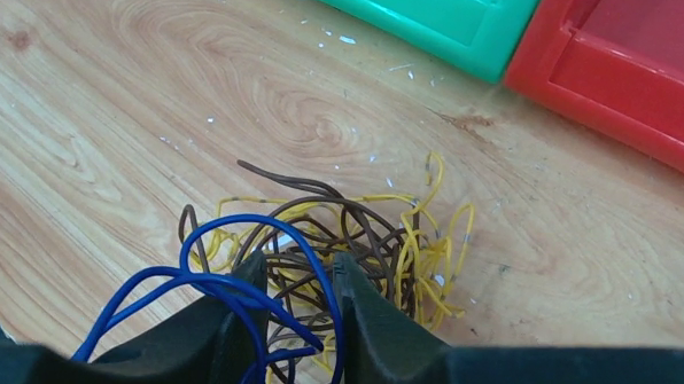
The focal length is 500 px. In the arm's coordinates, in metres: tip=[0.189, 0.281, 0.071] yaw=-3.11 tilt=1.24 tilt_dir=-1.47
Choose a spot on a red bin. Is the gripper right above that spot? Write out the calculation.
Red bin: pixel (655, 22)
Where the gripper would land: (336, 301)
Offset right in the image ≈ 0.144 m
Offset up in the image ≈ 0.115 m
Image right, in the arm's axes = (cos(yaw), sin(yaw)) = (cos(-3.11), sin(-3.11)) = (-1.000, -0.032)
Image up, in the arm's axes = (-sin(yaw), cos(yaw)) = (0.032, -1.000)
Move = offset right · image right + offset up · image up = 0.144 · (-1.000, -0.032) + 0.115 · (0.032, -1.000) = (-0.140, -0.120) m
Goal = tip + move = (0.189, 0.281) + (-0.140, -0.120) = (0.049, 0.161) m
Length of the move = √((-0.140)² + (-0.120)²) = 0.184 m
Lined up (within 0.02 m)? 0.184 ≥ 0.02, so no
